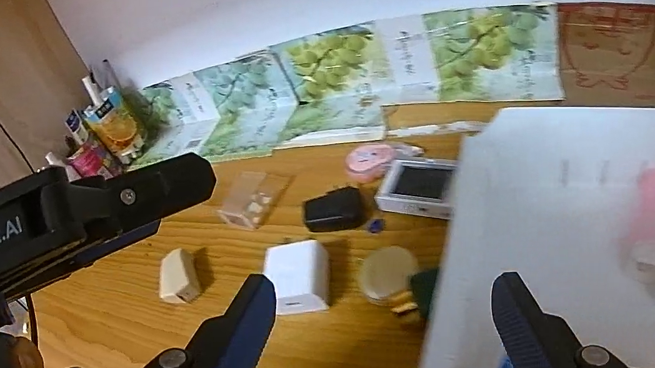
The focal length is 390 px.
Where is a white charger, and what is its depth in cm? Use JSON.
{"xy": [297, 265], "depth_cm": 31.5}
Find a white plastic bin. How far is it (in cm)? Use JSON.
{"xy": [547, 180], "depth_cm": 33.3}
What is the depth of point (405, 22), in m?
0.432
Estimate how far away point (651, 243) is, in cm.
24.1
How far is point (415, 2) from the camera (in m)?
0.411
